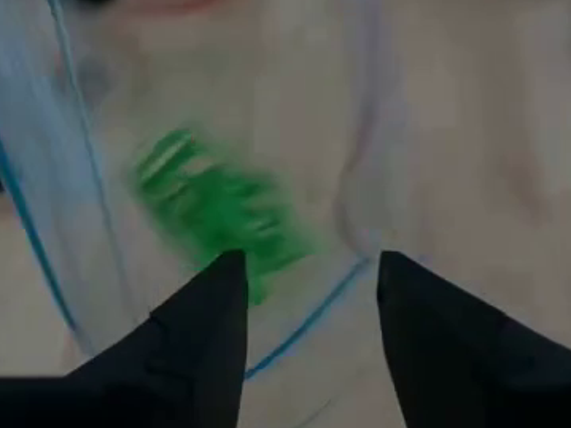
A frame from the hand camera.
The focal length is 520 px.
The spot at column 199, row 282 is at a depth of 3.4 in.
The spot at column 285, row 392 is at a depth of 10.1 in.
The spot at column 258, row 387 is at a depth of 10.1 in.
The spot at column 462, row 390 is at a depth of 2.8 in.
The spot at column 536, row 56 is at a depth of 13.9 in.
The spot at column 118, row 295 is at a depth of 10.8 in.
